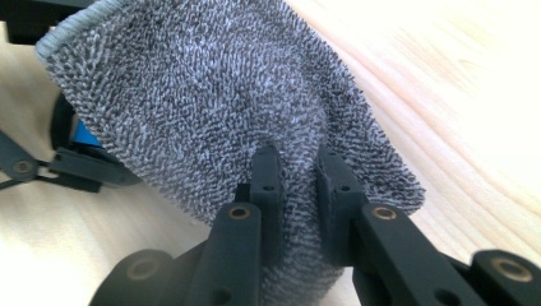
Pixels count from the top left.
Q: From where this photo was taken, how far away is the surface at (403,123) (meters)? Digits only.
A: 0.162
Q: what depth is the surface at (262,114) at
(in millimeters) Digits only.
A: 105
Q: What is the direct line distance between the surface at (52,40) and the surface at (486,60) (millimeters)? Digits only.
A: 227
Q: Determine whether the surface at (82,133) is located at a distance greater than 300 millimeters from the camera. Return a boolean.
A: False
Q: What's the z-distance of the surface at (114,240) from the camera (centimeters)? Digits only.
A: 14.4
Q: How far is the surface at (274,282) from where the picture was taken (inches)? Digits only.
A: 3.2
